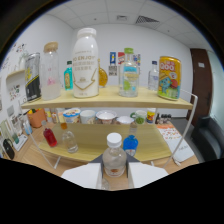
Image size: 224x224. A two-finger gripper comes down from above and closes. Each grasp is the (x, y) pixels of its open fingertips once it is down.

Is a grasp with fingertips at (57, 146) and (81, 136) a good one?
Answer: Yes

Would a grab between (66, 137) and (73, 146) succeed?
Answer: No

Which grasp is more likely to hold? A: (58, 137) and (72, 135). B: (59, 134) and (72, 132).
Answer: B

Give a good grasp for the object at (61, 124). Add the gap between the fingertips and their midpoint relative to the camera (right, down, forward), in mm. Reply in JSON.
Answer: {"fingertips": [[56, 134], [76, 131]], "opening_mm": 61, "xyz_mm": [-127, 56, 212]}

